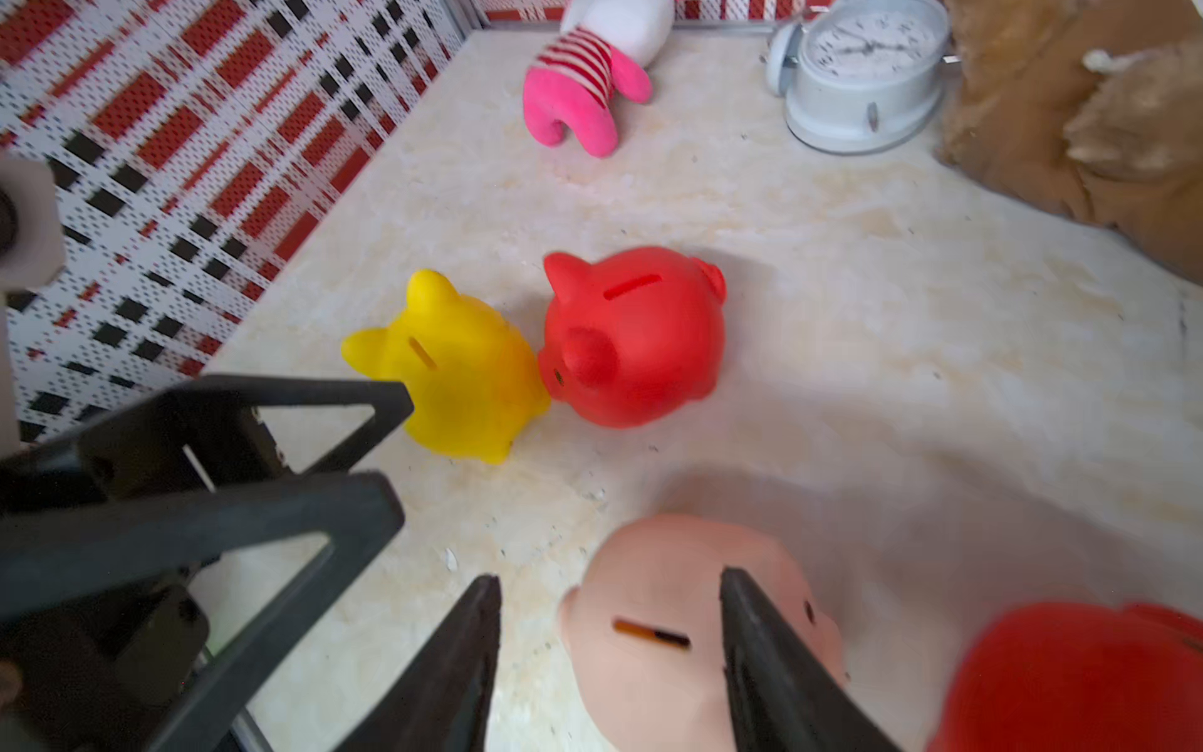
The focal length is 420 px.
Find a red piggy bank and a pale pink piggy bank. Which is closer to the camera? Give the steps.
Red piggy bank: pixel (632, 330), depth ≈ 23.3 cm
Pale pink piggy bank: pixel (641, 622), depth ≈ 17.2 cm
Depths: 17.2 < 23.3
Answer: pale pink piggy bank
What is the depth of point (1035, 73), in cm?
23.6
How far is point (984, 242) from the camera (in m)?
0.29
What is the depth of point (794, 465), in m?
0.27
